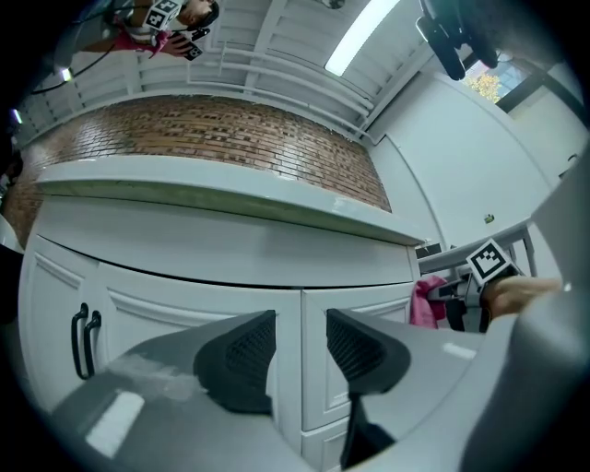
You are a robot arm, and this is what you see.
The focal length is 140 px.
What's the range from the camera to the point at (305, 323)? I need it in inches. Roughly 6.3 inches from the viewpoint.
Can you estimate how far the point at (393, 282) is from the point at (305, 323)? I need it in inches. Estimated: 8.0 inches.
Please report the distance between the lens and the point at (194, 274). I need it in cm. The camera is 13.6 centimeters from the point at (194, 274).
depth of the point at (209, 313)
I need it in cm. It's 12.7 centimeters away.
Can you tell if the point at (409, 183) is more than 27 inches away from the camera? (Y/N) Y
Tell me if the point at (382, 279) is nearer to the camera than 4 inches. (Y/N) N
